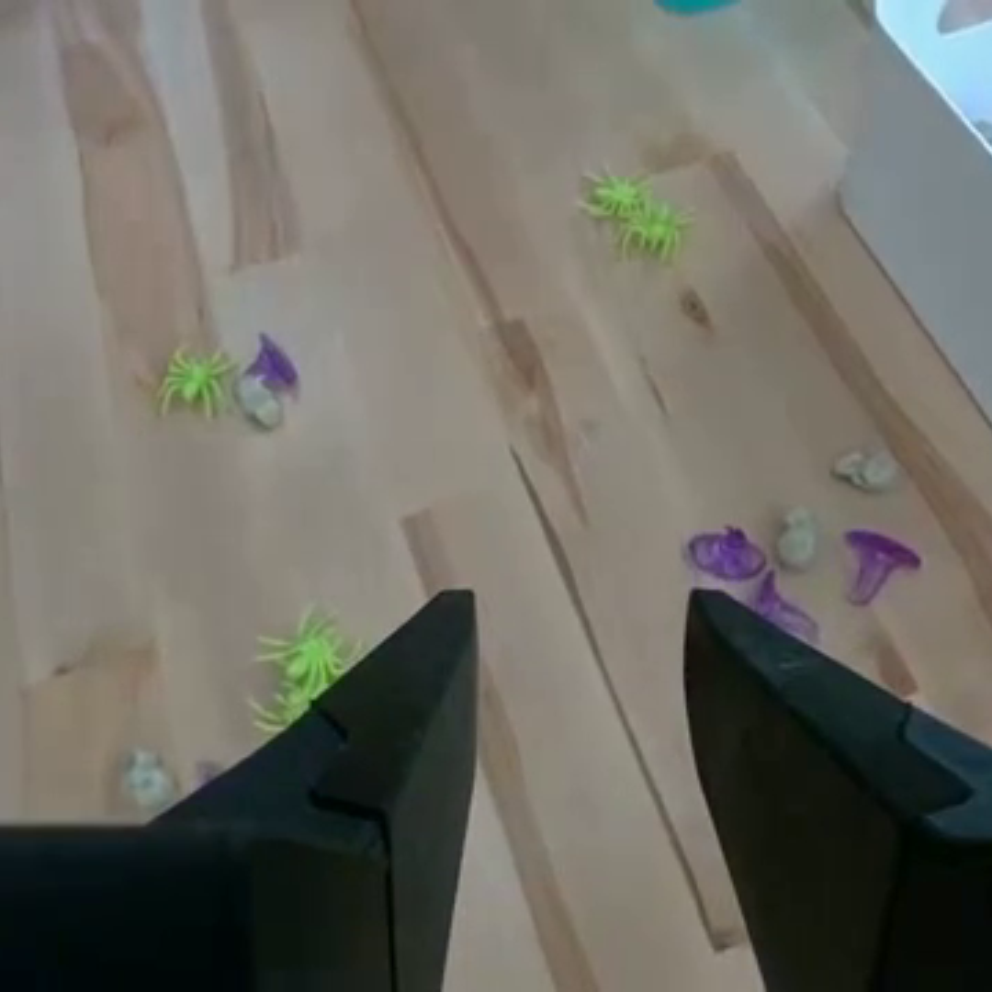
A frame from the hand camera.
For a straight-on approach to the green spider near (651, 232), shift the end effector 4.2 cm right and 2.7 cm up.
Aligning the TCP with the lime-green spider near (194, 373) requires a shift to the left.
